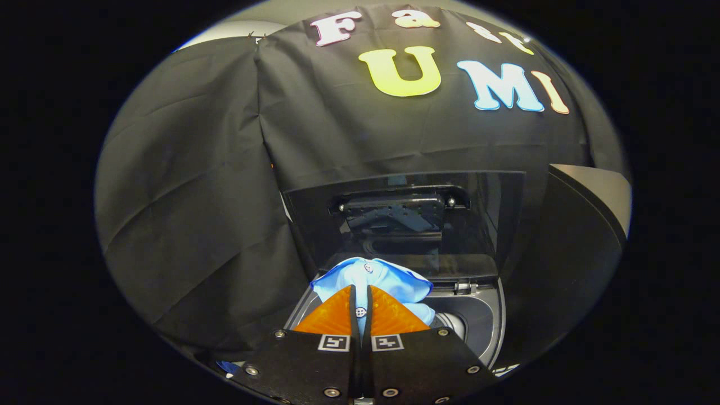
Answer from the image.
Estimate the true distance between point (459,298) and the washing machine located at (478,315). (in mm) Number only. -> 58
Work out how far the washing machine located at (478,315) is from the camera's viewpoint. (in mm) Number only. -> 223
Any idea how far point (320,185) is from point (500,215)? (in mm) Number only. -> 275
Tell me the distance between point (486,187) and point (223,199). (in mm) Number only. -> 731
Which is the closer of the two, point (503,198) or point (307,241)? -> point (503,198)
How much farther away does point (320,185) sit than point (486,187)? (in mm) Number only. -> 80
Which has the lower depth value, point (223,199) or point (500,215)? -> point (500,215)
